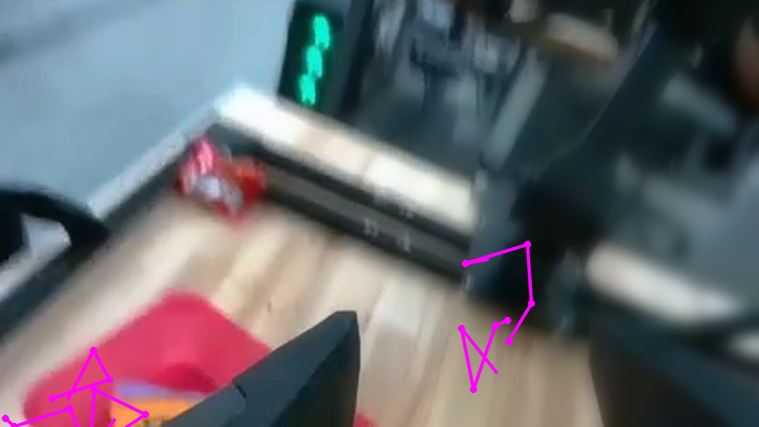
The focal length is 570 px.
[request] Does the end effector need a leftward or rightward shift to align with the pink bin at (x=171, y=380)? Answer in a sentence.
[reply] In this image, the pink bin at (x=171, y=380) sits on the gripper's left.
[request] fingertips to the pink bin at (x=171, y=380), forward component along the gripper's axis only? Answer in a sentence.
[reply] Ignoring sideways offset, the pink bin at (x=171, y=380) is ahead of the fingertips along the gripper's pointing direction by 258 mm.
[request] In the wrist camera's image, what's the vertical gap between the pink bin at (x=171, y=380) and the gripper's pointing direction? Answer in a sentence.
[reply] The TCP, moving up or down in the tool frame to center on the pink bin at (x=171, y=380), needs to go 181 mm down.
